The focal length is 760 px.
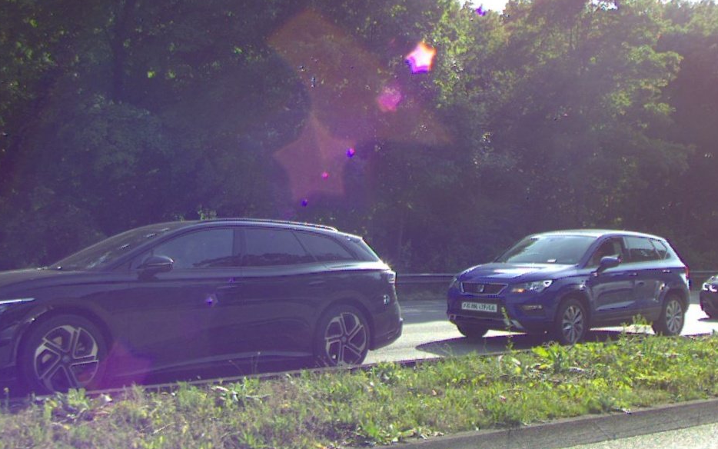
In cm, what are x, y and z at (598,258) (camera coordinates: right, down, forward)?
(325, 47, 1106)

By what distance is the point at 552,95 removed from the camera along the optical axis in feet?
109

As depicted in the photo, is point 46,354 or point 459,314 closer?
point 46,354

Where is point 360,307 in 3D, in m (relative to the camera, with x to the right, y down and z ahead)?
(0.00, 0.85, 8.13)

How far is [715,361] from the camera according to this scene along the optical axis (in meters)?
9.27

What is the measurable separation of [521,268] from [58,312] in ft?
21.2

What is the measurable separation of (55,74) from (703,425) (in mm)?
19950

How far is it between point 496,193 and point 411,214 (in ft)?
46.7

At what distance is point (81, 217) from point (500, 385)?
670 inches

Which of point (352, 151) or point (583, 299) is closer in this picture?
point (583, 299)

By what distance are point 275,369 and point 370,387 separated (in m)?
1.56

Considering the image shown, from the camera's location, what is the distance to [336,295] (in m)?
8.28

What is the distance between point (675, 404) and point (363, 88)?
17.1 m

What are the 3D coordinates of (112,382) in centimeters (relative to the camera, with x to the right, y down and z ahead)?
(-222, 137, 656)

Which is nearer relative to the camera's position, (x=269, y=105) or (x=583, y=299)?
(x=583, y=299)

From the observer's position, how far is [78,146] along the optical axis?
20.5 meters

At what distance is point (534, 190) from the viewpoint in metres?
37.1

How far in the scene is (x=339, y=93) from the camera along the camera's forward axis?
2409 cm

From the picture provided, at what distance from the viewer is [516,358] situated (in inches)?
315

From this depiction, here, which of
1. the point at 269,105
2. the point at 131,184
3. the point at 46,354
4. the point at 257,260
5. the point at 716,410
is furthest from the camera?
the point at 131,184

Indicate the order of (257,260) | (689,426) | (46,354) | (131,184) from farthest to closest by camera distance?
(131,184)
(257,260)
(689,426)
(46,354)

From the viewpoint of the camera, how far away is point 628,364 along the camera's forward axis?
850 centimetres

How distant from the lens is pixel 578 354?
8846 millimetres
